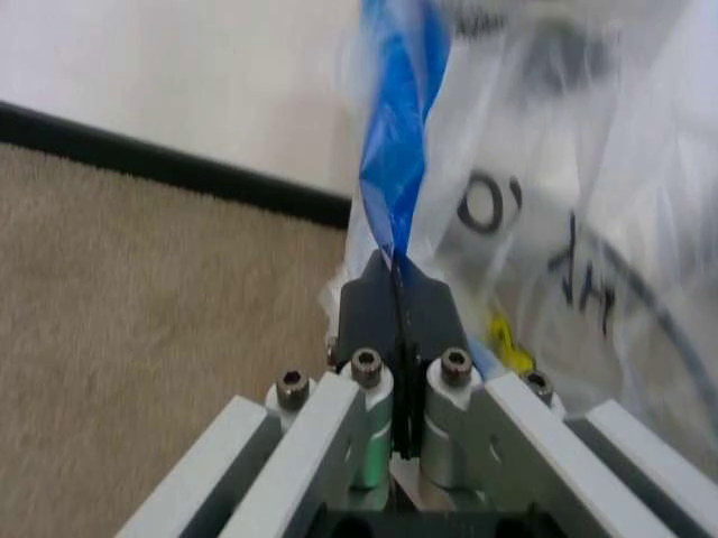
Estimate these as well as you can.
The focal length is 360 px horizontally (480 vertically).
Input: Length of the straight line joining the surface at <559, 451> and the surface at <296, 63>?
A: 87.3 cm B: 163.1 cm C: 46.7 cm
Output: C
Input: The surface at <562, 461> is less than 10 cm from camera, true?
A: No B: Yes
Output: B
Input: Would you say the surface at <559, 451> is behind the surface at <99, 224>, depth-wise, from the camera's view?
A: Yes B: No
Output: B
